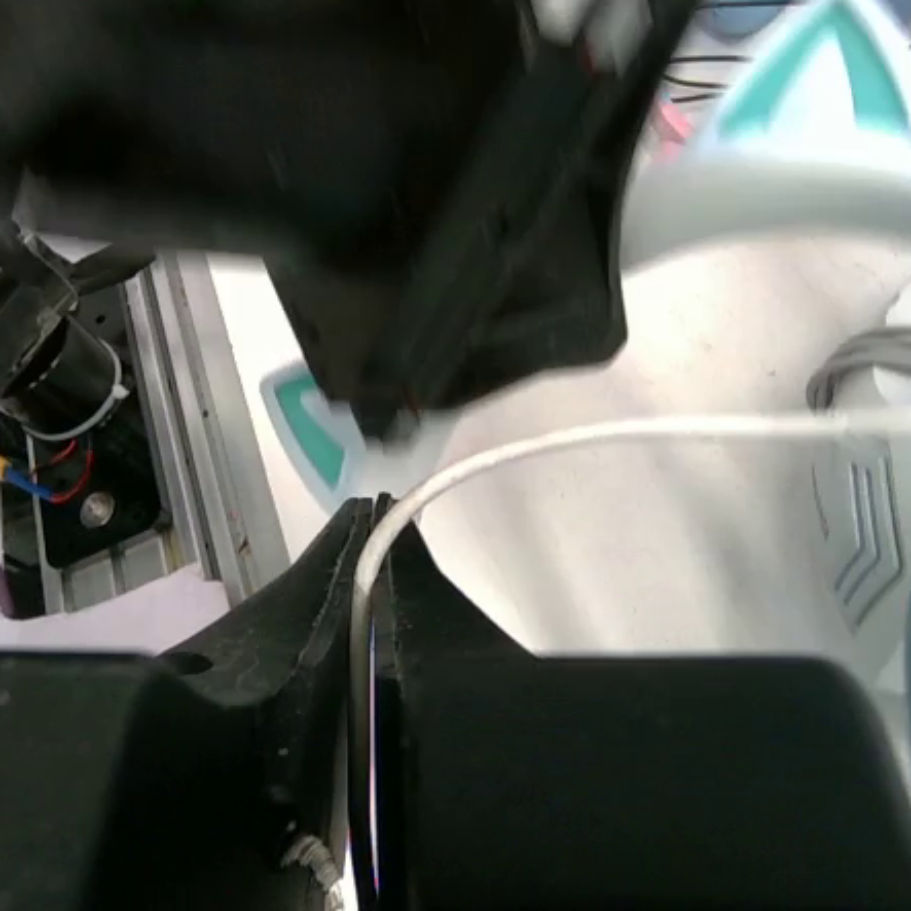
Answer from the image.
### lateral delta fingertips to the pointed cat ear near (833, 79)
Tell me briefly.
Roughly 9.8 centimeters to the right.

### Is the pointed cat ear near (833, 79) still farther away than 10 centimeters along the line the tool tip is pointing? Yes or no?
No

